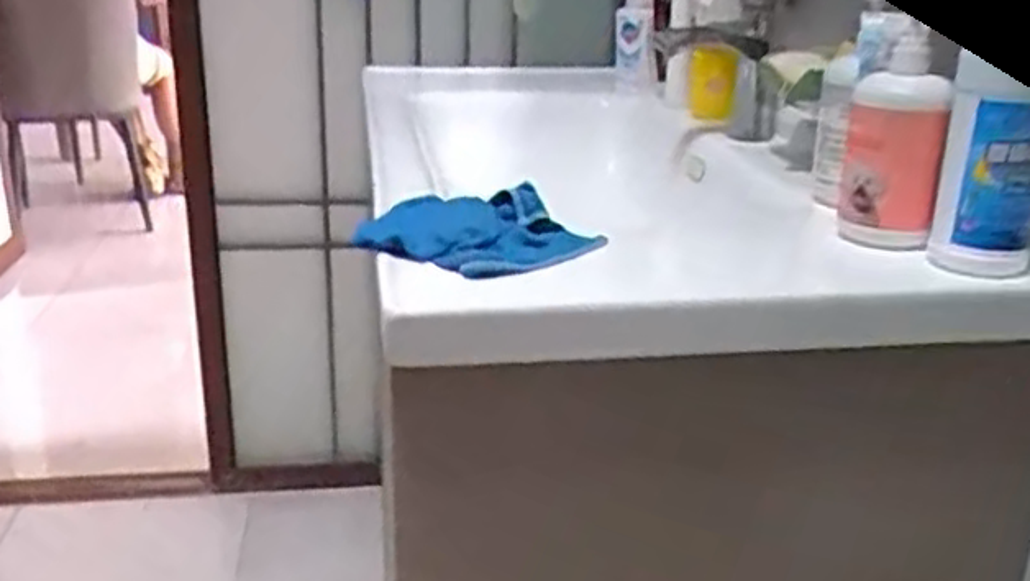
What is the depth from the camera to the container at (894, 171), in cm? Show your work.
Opposite edges: (907, 74), (881, 249)
Physical size across the line of sight ≈ 13.9 cm
Apparent size = √((907 − 881)² + (249 − 74)²) = 177 px
Focal length ≈ 990 px
Depth = focal length × physical size / apparent size = 990 × 13.9 / 177 = 77.7 cm
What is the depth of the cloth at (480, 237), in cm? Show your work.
Opposite edges: (353, 235), (607, 242)
Physical size across the line of sight ≈ 18.7 cm
Apparent size = √((607 − 353)² + (242 − 235)²) = 254 px
Depth = focal length × physical size / apparent size = 990 × 18.7 / 254 = 72.9 cm
